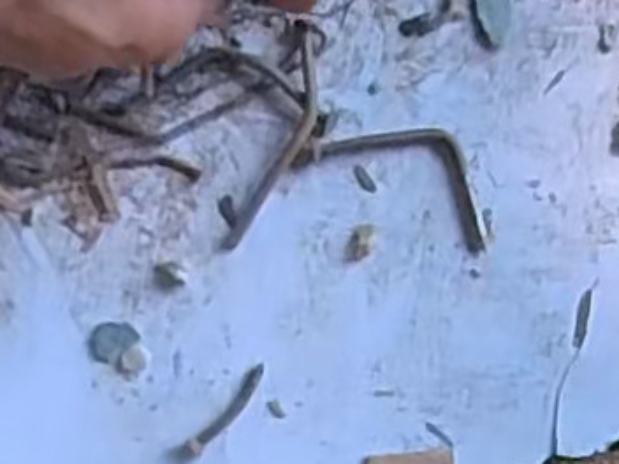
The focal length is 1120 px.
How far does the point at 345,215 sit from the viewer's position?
1.066 feet

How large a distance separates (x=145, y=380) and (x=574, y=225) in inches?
5.17

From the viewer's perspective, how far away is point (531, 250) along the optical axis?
1.059 ft

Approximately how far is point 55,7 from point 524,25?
0.151 m

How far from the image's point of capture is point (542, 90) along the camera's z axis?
327mm

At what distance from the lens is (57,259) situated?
0.326 metres

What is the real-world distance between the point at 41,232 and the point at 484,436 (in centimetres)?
13.9

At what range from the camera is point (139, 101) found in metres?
0.328

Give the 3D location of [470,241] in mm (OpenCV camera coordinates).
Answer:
(47, 3, 323)

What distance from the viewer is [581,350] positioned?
31.9 cm

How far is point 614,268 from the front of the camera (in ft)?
1.052

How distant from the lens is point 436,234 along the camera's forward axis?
1.063ft

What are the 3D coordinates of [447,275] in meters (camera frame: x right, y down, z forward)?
(0.040, 0.013, 0.323)

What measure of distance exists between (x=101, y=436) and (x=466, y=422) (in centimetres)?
10.4

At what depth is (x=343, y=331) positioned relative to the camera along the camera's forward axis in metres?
0.323

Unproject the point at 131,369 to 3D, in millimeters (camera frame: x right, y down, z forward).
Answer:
(-50, 39, 321)

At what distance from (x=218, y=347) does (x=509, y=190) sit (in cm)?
9.5

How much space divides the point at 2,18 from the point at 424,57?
0.139 meters
